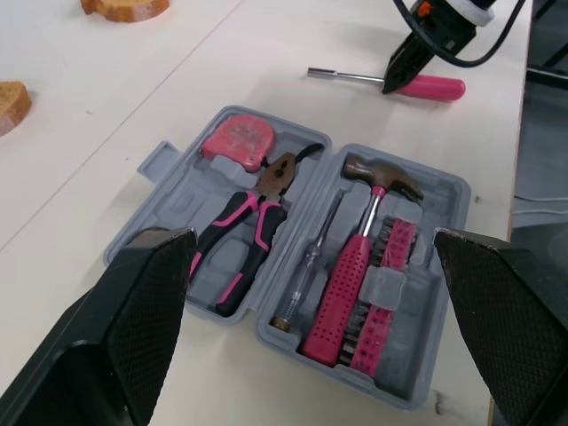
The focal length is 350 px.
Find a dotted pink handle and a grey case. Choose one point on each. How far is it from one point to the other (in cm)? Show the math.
Dotted pink handle: at (424, 86), depth ≈ 38.8 cm
Grey case: at (196, 185), depth ≈ 31.8 cm
Difference in the image plane ≈ 26.1 cm
Depth difference = 38.8 − 31.8 = 7.0 cm
Distance = √(difference in the image plane² + depth difference²) = √(26.1² + 7.0²) = 27.0 cm
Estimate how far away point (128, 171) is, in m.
0.34
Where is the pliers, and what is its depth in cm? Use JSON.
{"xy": [277, 177], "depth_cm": 31.7}
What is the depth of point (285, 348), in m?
0.23
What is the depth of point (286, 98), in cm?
40.0
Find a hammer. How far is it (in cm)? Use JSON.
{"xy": [322, 345], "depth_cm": 23.7}
